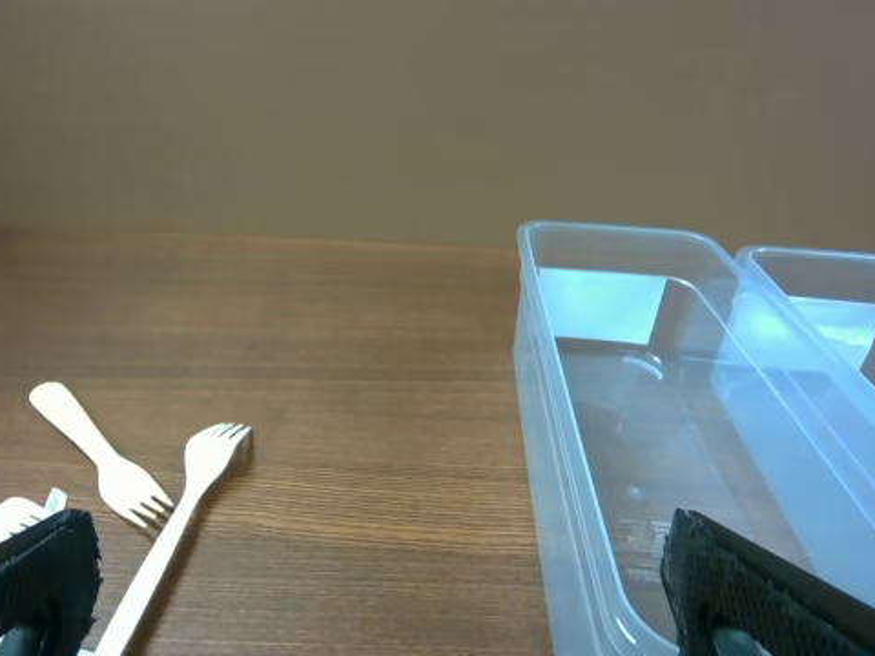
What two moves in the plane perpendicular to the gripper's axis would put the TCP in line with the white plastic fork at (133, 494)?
13.2 centimeters to the left / 14.3 centimeters down
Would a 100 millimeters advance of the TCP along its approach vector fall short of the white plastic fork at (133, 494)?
yes
